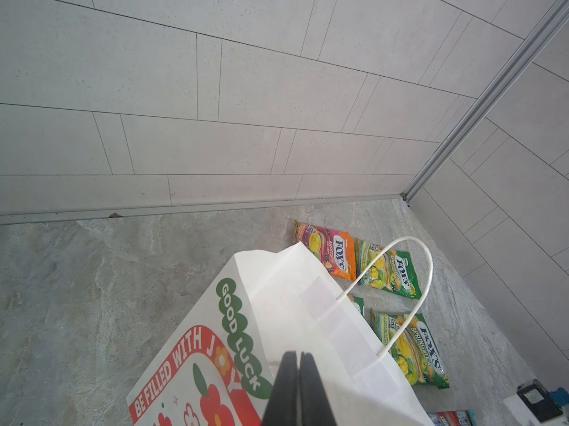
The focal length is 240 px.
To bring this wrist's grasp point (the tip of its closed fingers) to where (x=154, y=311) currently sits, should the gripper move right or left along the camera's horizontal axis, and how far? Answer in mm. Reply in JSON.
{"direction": "left", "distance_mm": 229}

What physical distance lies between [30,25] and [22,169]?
0.750ft

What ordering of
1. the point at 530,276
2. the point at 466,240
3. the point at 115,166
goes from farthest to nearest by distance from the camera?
the point at 466,240, the point at 530,276, the point at 115,166

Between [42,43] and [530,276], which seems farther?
[530,276]

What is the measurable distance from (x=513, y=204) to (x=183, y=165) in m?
0.829

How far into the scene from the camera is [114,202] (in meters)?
0.536

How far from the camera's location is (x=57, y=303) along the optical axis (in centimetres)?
39.0

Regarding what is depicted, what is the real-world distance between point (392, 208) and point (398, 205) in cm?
4.5

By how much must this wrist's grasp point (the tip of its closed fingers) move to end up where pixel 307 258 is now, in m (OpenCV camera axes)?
(0.017, -0.017, 0.120)

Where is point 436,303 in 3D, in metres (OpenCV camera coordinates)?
(0.392, 0.219, 0.583)

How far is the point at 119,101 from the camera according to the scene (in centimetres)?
40.7

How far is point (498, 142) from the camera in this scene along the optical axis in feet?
2.077

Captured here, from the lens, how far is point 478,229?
2.232 ft

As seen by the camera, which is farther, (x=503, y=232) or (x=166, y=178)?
(x=503, y=232)

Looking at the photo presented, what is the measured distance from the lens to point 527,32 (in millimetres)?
551

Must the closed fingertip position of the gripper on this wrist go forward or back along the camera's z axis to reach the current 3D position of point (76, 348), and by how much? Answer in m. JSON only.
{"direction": "forward", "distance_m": 0.267}

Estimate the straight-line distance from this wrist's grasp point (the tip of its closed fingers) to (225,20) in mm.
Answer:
441

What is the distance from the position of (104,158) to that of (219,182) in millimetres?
219

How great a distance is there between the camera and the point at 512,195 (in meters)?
0.607

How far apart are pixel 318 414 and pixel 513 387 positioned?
733 millimetres

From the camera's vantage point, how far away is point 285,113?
0.513 meters

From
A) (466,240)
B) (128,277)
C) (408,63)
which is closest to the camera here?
(128,277)

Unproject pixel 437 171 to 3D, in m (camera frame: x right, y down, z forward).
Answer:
(0.514, -0.127, 0.782)

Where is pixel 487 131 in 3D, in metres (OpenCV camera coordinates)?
(0.568, -0.210, 0.653)

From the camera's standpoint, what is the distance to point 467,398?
1.466 ft

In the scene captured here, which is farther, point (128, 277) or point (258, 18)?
point (128, 277)

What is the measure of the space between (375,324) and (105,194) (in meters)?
0.625
